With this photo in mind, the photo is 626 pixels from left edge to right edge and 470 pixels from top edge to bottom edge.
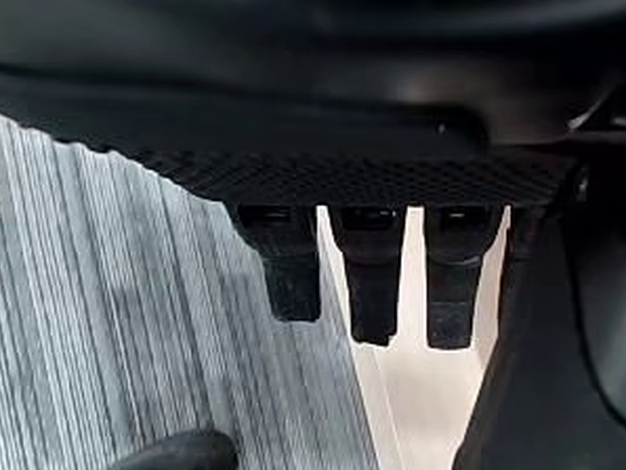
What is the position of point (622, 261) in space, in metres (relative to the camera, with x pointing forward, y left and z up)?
(0.051, -0.026, -0.002)

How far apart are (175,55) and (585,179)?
3.9cm

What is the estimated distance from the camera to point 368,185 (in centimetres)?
8.8

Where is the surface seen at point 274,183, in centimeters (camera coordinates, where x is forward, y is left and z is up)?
(9.1, 0.5, 0.7)

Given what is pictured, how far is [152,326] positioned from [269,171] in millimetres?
531

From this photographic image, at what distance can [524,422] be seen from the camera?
0.062 meters

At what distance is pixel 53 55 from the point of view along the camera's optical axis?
60 millimetres

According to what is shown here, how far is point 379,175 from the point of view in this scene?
84mm

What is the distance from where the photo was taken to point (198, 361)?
593 millimetres

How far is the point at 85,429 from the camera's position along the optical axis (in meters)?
0.560

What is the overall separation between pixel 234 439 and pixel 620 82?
0.573 meters

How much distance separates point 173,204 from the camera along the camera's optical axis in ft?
2.057

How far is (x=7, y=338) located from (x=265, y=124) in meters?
0.569

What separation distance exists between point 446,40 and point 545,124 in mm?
15

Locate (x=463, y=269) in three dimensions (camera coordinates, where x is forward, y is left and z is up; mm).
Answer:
(143, -34, -8)

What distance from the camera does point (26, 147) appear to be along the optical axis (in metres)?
0.613

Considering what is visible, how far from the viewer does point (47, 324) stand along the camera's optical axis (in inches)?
22.75
